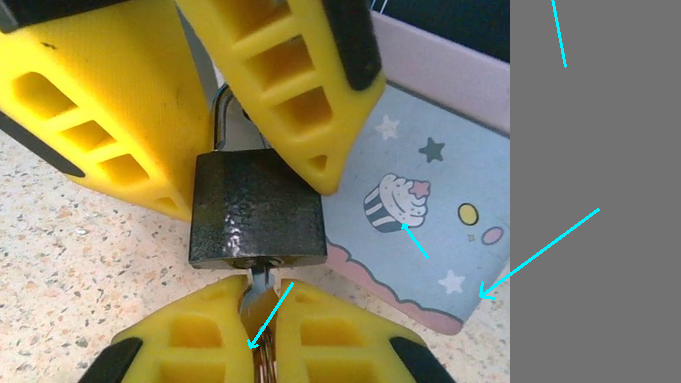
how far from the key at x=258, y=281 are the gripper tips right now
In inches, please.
0.4
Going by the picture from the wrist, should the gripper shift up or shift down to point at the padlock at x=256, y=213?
up
